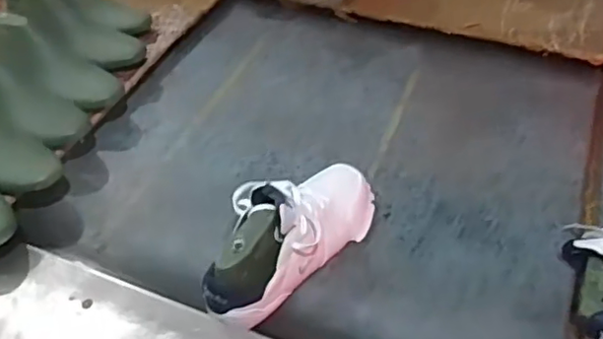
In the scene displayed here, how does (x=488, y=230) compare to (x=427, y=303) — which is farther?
(x=488, y=230)

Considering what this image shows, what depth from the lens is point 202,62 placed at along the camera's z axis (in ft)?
3.789

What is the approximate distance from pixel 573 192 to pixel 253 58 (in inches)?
23.87

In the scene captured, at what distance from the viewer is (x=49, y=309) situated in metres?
0.748

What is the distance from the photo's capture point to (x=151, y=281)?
0.787m

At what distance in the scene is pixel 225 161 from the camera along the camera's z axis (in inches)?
37.70

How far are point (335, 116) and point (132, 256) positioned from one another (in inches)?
15.68

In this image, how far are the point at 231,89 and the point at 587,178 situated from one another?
1.991ft

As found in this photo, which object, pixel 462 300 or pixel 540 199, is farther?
pixel 540 199

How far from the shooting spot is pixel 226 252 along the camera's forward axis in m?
0.714

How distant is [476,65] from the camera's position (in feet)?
3.674

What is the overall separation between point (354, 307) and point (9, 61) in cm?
68.1

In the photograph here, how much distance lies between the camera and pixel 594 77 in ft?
3.535

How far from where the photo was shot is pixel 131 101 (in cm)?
108.0

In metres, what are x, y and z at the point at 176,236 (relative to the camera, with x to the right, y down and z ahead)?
(-0.173, 0.092, 0.853)

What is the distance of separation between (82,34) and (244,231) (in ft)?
1.674

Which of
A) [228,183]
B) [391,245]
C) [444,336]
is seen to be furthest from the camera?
[228,183]

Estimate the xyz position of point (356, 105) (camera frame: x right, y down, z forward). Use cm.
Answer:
(9.5, -11.0, 104.1)

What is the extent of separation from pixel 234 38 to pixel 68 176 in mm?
432

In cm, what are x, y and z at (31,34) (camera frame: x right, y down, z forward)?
(-43.6, -21.8, 97.7)

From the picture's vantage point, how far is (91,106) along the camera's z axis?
967 mm

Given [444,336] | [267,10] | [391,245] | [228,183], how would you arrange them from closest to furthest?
[444,336], [391,245], [228,183], [267,10]

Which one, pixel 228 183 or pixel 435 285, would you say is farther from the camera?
pixel 228 183
